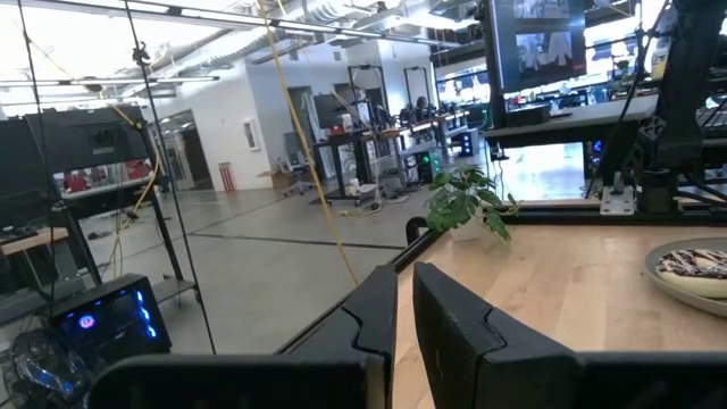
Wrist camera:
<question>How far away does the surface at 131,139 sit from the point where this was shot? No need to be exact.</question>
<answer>Approx. 2.4 m.</answer>
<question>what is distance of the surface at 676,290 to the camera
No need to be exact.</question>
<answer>Approx. 0.4 m.</answer>
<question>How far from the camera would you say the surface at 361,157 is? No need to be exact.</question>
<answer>Approx. 4.3 m.</answer>
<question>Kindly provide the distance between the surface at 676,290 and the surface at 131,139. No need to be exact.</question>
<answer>Approx. 2.8 m.</answer>
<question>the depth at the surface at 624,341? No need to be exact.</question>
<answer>Approx. 0.4 m.</answer>
